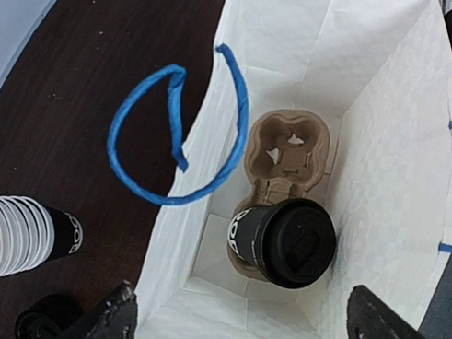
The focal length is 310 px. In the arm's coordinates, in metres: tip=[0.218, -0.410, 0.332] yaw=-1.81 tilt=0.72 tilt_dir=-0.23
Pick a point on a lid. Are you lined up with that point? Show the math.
Lid: at (297, 250)
Spot straight below the gripper: (243, 256)
Gap right in the picture ≈ 0.050 m
Gap up in the picture ≈ 0.009 m
Picture right, in the arm's axes = (cos(yaw), sin(yaw)) = (cos(-1.81), sin(-1.81)) = (-0.237, -0.972)
Picture up, in the arm's axes = (-sin(yaw), cos(yaw)) = (0.972, -0.237)
Move = gap right * picture right + gap up * picture up = 0.050 * (-0.237, -0.972) + 0.009 * (0.972, -0.237) = (-0.003, -0.051) m
Target = tip + move = (0.218, -0.410) + (-0.003, -0.051) = (0.215, -0.461) m
Distance to move = sqrt((-0.003)^2 + (-0.051)^2) = 0.051 m
Lined up (within 0.02 m)? 0.051 >= 0.02, so no
